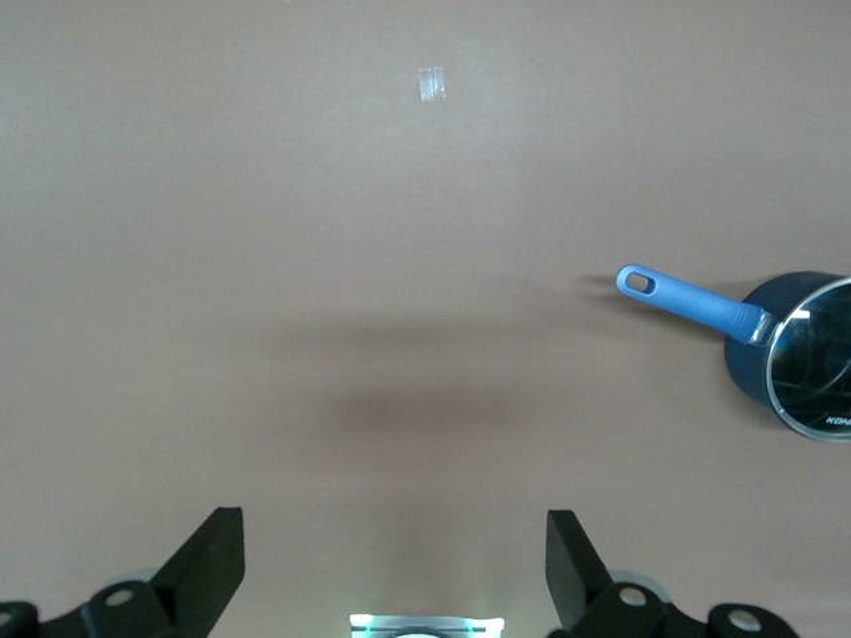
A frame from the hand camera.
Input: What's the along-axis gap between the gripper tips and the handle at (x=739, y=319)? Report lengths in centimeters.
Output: ~32.7 centimeters
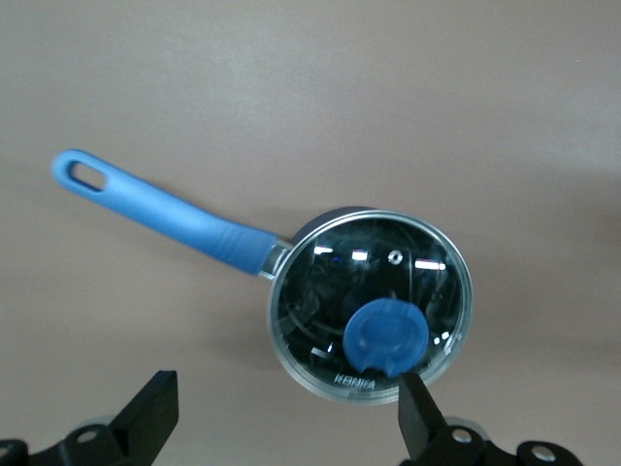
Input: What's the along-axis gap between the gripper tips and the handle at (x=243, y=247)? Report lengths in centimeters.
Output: ~13.5 centimeters
